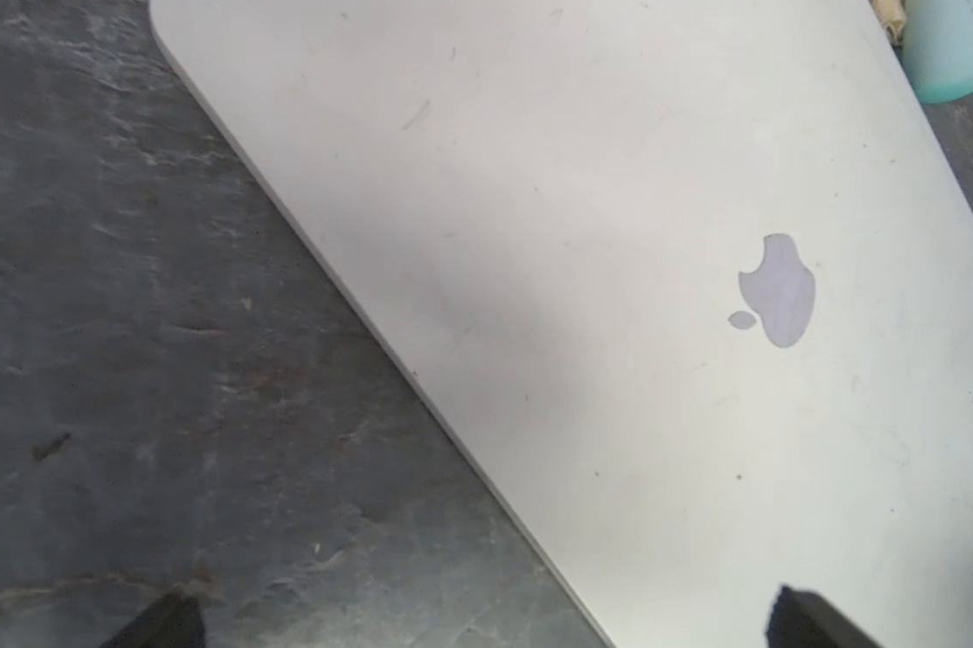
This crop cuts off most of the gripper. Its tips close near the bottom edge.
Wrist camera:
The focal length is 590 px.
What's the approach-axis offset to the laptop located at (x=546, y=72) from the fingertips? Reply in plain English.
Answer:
Roughly 0.103 meters.
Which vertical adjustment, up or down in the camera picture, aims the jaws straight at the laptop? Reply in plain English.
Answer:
Up, as the camera sees it.
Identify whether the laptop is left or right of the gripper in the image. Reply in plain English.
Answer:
Hmm, right.
